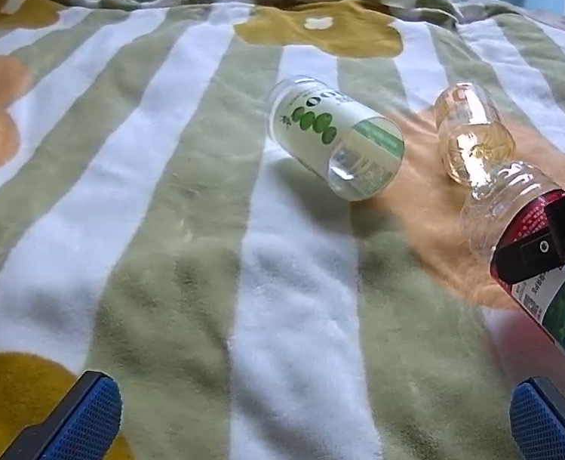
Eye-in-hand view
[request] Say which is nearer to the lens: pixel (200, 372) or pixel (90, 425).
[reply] pixel (90, 425)
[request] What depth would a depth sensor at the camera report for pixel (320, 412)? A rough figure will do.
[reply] roughly 191 millimeters
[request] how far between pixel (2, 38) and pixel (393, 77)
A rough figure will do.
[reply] roughly 523 millimeters
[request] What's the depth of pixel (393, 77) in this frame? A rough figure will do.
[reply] roughly 510 millimeters
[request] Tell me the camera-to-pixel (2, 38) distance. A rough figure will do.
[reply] roughly 521 millimeters
